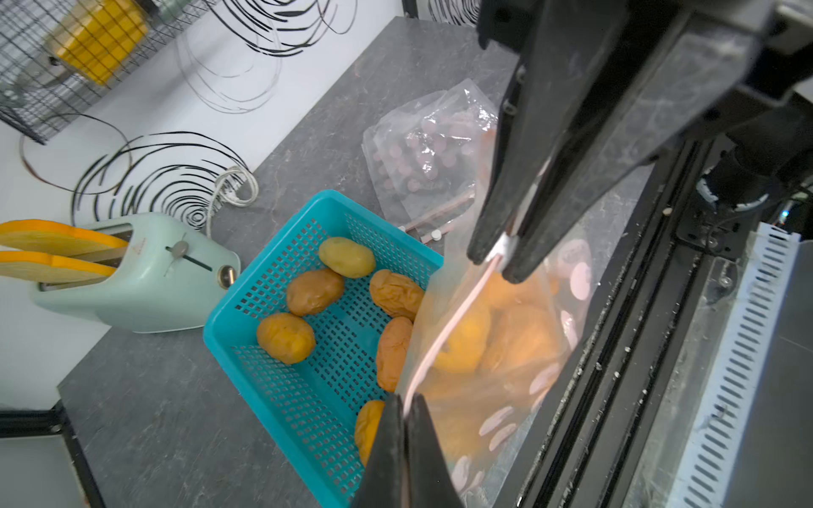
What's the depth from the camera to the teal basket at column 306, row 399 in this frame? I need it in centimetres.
About 38.4cm.
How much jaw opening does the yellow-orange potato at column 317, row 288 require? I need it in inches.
About 3.3in.
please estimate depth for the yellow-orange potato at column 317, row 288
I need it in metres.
About 0.426m.
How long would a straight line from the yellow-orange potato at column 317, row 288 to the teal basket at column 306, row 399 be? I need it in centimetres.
About 14.2cm.
